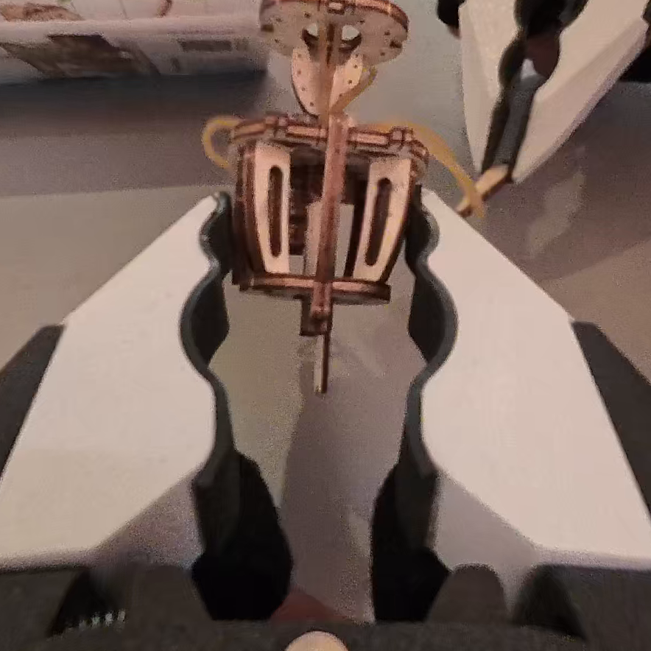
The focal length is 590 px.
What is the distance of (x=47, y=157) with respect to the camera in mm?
257

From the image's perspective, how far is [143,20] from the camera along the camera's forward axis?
0.20 metres

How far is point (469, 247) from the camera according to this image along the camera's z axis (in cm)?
11.2

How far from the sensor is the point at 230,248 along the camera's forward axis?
0.405 feet

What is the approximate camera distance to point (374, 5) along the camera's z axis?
0.12 m

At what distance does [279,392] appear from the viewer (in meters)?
0.20

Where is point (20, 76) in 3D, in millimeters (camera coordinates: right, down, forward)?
(-147, -120, 274)

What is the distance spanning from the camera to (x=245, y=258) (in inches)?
4.85

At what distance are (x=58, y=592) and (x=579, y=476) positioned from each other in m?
0.06

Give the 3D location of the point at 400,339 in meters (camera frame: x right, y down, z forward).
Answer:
(0.027, 0.004, 0.214)

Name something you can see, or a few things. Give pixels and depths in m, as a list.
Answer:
- wooden model (327, 166): 0.114 m
- open instruction booklet (48, 5): 0.216 m

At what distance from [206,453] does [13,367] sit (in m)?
0.03

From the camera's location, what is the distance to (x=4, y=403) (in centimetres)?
8.1
